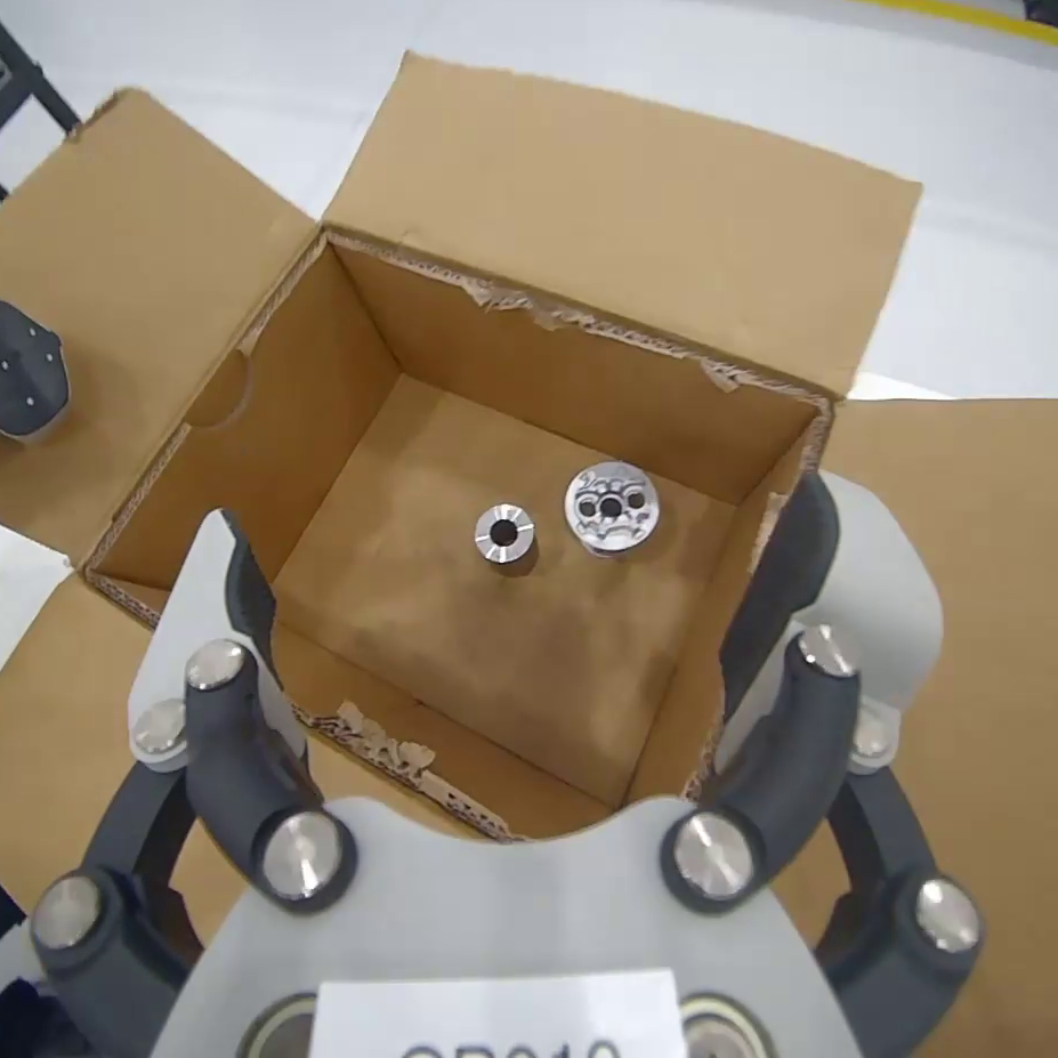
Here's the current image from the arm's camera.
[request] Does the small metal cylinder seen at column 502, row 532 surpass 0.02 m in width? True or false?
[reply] True.
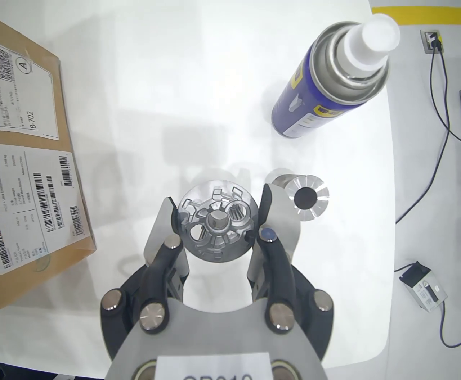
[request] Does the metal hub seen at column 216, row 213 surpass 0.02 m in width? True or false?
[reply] True.
